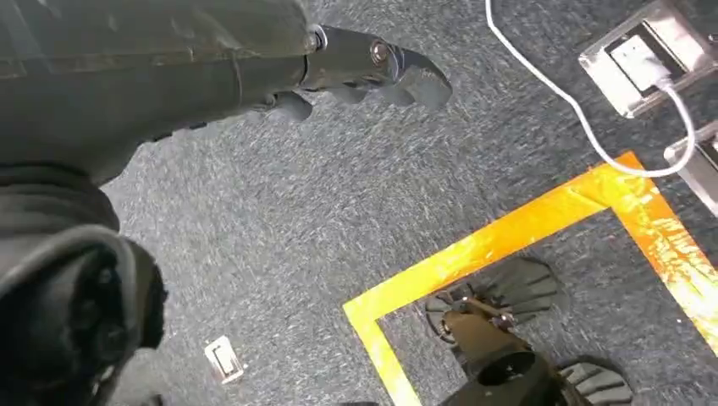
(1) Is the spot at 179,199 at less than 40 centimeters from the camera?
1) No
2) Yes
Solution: 1) No
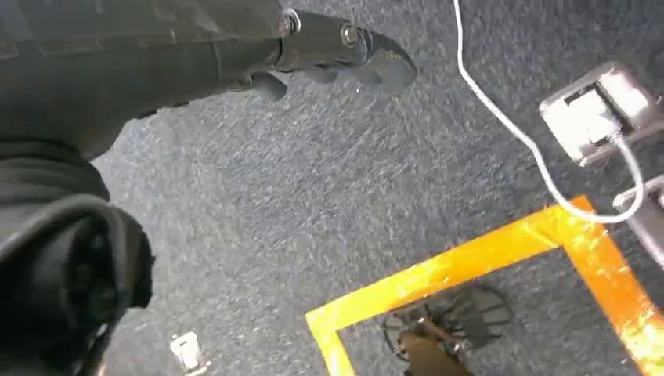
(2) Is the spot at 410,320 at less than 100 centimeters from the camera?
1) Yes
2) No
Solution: 1) Yes
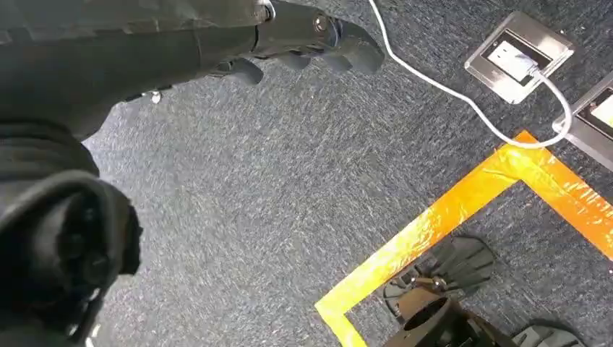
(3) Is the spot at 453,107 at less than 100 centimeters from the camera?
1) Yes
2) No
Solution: 1) Yes
